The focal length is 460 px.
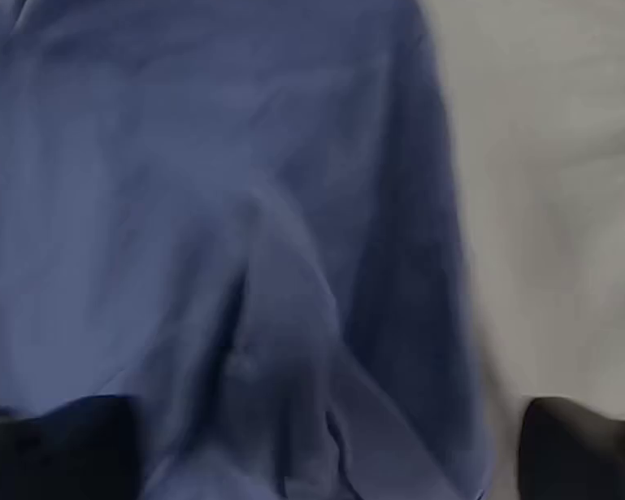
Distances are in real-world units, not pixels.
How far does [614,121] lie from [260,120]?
0.496 ft

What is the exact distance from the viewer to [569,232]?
143 mm

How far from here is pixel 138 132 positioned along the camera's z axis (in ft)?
0.672

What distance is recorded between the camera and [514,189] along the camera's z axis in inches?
5.89

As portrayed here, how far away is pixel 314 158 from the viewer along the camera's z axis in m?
0.193

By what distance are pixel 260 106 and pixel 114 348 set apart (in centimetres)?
12.5

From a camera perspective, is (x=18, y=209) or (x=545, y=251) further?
(x=18, y=209)

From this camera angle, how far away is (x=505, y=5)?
0.173 m

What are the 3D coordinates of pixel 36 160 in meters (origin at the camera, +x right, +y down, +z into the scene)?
(-0.144, -0.042, 0.210)

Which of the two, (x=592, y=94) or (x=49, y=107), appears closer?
(x=592, y=94)

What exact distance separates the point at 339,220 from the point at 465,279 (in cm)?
6.1

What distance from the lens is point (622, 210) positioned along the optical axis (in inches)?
5.63

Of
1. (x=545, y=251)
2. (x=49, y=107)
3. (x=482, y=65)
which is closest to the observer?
(x=545, y=251)

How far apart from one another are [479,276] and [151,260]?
130mm

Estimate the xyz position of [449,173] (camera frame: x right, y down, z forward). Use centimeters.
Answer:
(4.9, -2.7, 15.9)

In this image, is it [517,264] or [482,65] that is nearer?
[517,264]

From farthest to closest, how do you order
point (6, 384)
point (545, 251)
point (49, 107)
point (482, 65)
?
1. point (49, 107)
2. point (6, 384)
3. point (482, 65)
4. point (545, 251)

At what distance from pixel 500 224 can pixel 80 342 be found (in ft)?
0.582

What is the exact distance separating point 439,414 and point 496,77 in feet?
0.428

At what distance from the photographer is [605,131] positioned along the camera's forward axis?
152 mm

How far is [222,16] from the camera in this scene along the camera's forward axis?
220 mm

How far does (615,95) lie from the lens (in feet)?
0.511

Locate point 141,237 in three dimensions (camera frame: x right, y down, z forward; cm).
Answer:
(-7.4, -0.4, 19.2)
